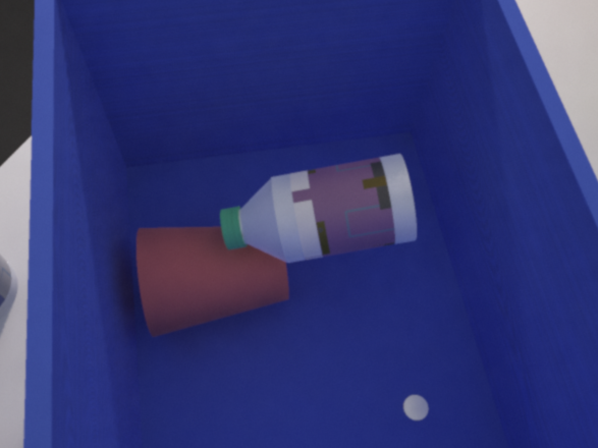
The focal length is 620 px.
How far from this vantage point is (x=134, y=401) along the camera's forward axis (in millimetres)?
465

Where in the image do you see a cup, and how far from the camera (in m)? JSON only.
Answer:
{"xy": [202, 277], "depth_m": 0.453}

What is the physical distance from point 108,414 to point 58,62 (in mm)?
215

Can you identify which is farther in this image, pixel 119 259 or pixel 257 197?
pixel 119 259

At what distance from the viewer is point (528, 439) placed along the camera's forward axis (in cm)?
44.3

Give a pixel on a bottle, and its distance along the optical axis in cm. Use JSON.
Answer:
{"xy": [326, 211], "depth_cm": 41.5}

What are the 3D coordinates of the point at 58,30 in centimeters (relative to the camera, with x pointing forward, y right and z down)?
(38.3, -14.9, -12.0)

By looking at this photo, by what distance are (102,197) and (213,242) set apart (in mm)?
87

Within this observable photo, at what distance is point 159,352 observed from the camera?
50.3 centimetres

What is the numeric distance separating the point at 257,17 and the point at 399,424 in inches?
12.84

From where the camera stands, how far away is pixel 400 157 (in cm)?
42.9

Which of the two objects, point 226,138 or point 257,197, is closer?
point 257,197

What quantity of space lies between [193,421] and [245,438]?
0.140 feet

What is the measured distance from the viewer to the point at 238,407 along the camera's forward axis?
486 millimetres

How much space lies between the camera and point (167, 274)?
0.448m

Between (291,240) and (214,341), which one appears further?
(214,341)

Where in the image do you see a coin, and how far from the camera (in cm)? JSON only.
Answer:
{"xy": [416, 407], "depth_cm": 48.9}

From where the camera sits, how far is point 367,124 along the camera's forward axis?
58.8 cm

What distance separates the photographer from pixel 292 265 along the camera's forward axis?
543 millimetres

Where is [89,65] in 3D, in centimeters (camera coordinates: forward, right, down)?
(45.8, -15.5, -11.7)
